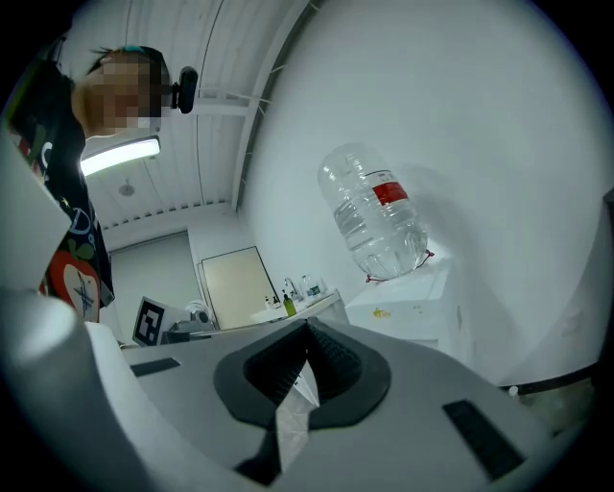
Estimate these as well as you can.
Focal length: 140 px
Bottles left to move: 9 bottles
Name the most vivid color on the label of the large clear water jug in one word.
Red

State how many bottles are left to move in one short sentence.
There are 9 bottles left to move.

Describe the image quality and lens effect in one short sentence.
The photo is slightly soft, with strong fisheye distortion and dark corners.

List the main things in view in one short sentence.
In view are a person with a blurred face, a large clear water jug, a green bottle, a black-and-white square marker, a ceiling light and part of the gripper.

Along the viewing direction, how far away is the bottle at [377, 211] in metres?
0.36 meters

